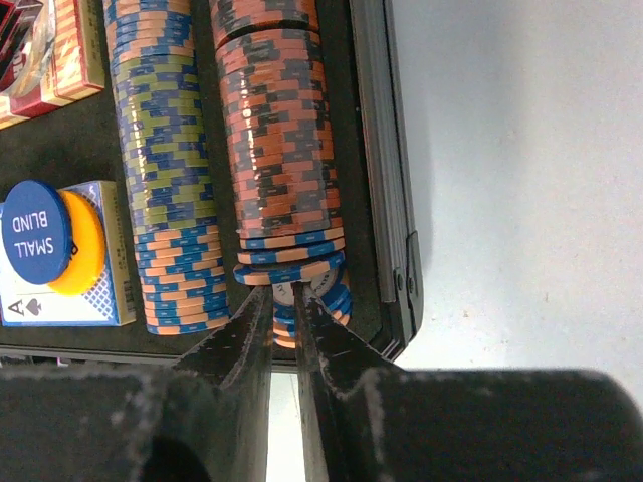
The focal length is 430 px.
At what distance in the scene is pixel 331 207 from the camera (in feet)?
0.48

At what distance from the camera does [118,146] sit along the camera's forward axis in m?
0.18

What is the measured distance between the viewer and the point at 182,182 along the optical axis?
0.16 metres

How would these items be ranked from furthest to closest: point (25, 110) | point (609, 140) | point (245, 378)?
point (25, 110) → point (609, 140) → point (245, 378)

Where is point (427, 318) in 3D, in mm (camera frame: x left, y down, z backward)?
(-46, 34, -194)

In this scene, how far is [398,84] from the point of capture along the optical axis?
0.17m

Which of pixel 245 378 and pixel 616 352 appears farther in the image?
pixel 616 352

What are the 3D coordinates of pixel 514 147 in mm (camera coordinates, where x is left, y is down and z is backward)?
(-75, -37, -175)

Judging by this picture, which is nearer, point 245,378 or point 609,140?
point 245,378

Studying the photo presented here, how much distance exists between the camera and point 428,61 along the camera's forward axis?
0.603 ft

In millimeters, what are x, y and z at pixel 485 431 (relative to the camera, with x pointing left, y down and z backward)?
(-12, 14, -32)

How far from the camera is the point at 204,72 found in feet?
0.54

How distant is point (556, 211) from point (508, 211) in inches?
0.64

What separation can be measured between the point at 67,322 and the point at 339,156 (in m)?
0.15

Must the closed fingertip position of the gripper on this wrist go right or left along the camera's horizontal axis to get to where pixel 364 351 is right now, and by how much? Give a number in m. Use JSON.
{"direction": "right", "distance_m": 0.022}

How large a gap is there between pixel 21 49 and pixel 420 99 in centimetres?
17.8

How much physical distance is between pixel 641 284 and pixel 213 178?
0.531ft

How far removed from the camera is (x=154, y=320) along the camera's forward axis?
16.5 centimetres

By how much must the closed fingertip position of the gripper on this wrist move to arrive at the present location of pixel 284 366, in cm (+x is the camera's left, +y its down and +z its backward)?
(0.1, 2.9, -1.3)

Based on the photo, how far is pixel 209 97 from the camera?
0.539ft

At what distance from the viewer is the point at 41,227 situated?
185 mm

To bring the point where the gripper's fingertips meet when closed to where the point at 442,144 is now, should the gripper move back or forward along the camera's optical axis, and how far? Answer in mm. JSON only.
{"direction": "forward", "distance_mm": 36}

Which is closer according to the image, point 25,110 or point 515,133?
point 515,133

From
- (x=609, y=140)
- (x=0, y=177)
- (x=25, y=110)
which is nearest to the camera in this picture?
(x=609, y=140)

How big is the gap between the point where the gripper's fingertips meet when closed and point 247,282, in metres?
0.01

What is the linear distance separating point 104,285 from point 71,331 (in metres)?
0.05

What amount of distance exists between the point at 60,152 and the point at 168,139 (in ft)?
0.27
